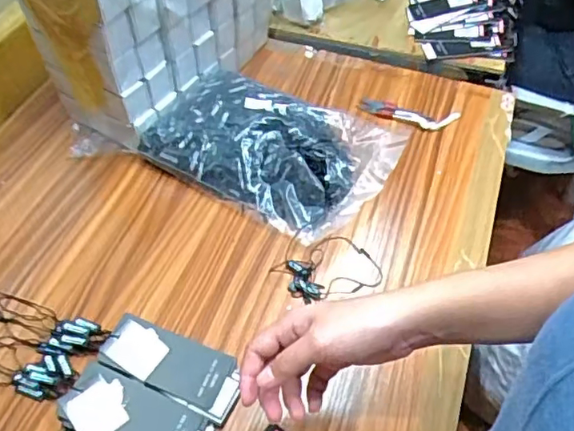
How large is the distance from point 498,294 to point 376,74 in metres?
0.490

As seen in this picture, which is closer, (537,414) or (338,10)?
(537,414)

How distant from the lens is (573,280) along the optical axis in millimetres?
366

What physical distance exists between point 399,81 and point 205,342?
469 mm

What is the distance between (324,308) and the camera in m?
0.392

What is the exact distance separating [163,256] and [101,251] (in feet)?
0.220

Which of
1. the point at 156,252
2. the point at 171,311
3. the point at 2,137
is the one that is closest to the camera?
the point at 171,311

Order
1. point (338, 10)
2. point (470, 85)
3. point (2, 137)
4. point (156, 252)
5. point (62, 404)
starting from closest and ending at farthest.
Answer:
point (62, 404) → point (156, 252) → point (2, 137) → point (470, 85) → point (338, 10)

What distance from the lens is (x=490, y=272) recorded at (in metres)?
0.389

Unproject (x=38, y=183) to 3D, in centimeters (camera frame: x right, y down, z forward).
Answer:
(-28.7, -3.7, 65.8)

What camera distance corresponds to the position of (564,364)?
22.0 cm

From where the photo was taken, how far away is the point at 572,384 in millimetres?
214

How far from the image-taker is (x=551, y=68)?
1204 mm

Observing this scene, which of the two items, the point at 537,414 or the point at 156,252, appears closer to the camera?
the point at 537,414

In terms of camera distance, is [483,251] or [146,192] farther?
[146,192]

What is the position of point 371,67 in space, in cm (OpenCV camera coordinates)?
(12.2, -21.2, 79.6)

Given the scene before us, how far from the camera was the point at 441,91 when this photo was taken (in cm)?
79.2

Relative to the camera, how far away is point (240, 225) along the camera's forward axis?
0.627m

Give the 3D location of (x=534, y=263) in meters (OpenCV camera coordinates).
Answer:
(0.173, 0.034, 0.384)

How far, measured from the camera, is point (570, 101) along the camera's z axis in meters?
1.222

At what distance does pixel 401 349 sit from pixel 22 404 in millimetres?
337

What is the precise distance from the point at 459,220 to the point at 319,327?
308mm

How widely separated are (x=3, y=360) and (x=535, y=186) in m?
1.718
